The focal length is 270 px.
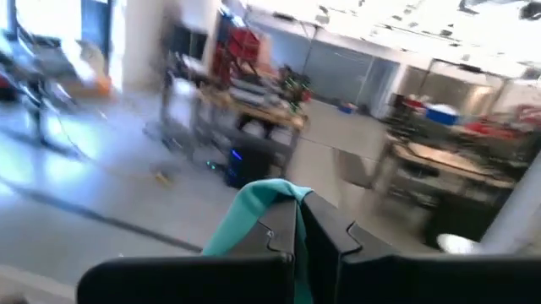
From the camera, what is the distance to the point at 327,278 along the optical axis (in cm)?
6.9

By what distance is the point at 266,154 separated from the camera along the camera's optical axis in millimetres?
2886

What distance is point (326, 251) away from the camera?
69mm

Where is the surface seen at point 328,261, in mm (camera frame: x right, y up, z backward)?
(14, -27, -69)

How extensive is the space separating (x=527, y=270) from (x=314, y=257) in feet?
0.169

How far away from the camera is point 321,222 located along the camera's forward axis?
0.249ft

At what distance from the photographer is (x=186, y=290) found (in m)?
0.036

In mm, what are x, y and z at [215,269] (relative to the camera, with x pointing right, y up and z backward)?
(-7, -15, -35)

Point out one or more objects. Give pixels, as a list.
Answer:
- teal fabric (254, 211)

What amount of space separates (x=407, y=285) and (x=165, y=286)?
0.107 ft

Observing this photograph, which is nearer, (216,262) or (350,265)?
(216,262)

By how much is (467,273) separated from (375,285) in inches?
0.57

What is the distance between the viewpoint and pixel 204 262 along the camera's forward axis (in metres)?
0.035

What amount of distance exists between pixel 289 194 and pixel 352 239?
0.031 meters

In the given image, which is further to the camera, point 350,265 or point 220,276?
point 350,265

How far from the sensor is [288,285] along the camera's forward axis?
0.118 feet

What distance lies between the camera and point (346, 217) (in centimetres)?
7.8
